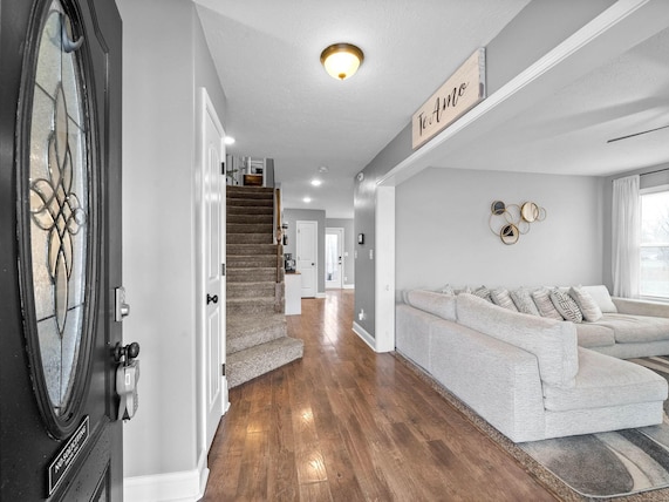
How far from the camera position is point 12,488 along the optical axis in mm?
495

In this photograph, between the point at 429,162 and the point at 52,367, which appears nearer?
the point at 52,367

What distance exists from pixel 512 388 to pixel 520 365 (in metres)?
0.16

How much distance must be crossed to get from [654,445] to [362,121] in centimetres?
330

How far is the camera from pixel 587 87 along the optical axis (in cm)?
245

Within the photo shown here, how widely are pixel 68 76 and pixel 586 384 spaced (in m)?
2.88

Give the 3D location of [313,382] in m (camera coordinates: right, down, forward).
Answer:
(-0.20, 1.27, 3.15)

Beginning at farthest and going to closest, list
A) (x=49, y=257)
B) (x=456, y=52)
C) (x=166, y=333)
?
(x=456, y=52)
(x=166, y=333)
(x=49, y=257)

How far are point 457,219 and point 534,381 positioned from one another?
9.73ft

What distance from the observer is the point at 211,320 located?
213 centimetres

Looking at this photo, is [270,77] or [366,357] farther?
[366,357]

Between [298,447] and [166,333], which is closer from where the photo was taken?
[166,333]

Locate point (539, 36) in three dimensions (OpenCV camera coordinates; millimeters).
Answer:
(987, -1028, 1559)

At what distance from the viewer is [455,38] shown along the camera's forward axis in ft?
6.40

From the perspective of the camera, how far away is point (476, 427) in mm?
2336

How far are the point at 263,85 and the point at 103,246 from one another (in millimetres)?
2110

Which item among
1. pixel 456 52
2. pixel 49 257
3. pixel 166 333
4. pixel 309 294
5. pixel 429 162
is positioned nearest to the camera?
pixel 49 257

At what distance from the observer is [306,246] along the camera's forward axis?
9.64 metres

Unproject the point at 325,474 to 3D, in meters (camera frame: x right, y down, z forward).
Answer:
(-0.05, 1.26, 1.85)

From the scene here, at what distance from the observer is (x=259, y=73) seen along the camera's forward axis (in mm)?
2373

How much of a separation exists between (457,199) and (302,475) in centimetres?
401

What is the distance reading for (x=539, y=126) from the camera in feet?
10.5

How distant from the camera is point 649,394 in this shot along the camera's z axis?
2.20 meters
